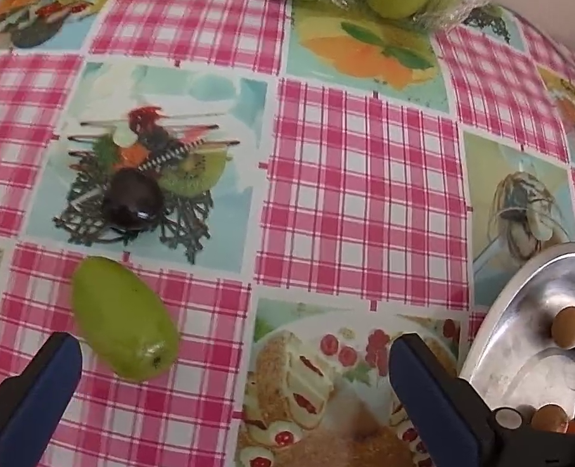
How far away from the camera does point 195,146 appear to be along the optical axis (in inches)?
7.86

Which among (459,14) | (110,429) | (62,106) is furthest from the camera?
(459,14)

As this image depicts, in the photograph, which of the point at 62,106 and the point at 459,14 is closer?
the point at 62,106

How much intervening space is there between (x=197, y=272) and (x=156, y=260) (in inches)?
0.82

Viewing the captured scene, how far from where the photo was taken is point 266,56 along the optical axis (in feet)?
0.743

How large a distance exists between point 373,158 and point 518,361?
15.2cm

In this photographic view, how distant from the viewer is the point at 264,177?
20.1 cm

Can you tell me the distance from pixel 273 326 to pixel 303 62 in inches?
6.33

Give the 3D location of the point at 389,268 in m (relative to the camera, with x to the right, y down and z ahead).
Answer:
(0.054, 0.018, 0.199)

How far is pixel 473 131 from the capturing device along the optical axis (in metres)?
0.243

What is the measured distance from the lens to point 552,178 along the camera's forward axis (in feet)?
0.820

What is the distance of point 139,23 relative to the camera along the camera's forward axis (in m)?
0.220

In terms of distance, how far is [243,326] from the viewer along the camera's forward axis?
17.6cm

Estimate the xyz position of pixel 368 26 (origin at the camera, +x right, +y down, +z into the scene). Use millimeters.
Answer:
(65, -155, 260)

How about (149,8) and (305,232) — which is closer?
(305,232)

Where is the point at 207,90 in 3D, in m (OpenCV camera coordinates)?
(-0.045, -0.083, 0.211)

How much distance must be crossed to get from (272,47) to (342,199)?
0.360 feet

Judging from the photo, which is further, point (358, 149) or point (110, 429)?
point (358, 149)

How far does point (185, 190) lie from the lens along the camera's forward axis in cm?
19.1

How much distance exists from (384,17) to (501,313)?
0.748 ft

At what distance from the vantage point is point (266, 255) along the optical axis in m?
0.188

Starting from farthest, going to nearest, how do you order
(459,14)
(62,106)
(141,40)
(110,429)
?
1. (459,14)
2. (141,40)
3. (62,106)
4. (110,429)

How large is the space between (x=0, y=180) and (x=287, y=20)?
0.700 feet
